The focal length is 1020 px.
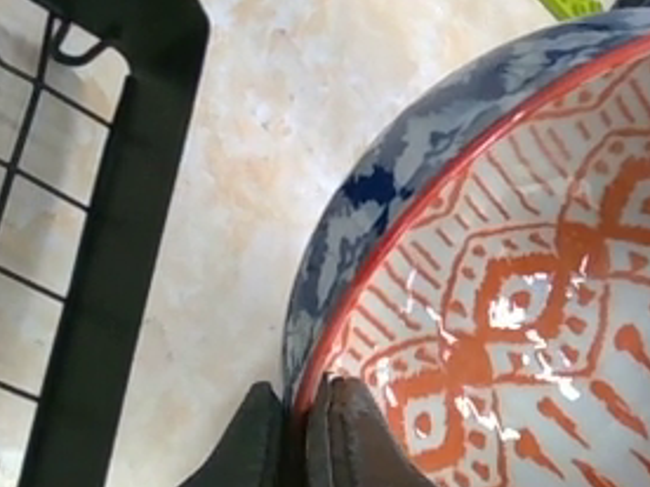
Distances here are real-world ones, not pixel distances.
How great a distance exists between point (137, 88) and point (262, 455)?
0.293 meters

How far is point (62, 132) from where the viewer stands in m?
0.364

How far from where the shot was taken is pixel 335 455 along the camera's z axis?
11.3 centimetres

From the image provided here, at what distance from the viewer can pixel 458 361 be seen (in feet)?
0.598

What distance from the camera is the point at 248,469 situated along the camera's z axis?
10.5 cm

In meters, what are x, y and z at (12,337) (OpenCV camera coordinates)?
(-0.101, 0.031, 0.327)

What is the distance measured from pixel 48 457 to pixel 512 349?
7.28 inches

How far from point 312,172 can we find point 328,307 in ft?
1.133

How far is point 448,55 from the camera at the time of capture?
571 millimetres

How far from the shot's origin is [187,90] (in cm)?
35.5

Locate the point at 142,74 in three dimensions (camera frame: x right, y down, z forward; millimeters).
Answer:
(-69, -64, 386)

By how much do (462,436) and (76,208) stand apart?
0.213m

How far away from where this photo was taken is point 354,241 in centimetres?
13.5

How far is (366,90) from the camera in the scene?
1.689 ft

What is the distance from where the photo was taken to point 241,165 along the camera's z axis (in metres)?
0.445

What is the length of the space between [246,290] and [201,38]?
0.389 feet

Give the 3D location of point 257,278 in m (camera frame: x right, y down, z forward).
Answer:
(-0.029, 0.015, 0.436)

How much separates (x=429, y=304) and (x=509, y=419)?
28mm
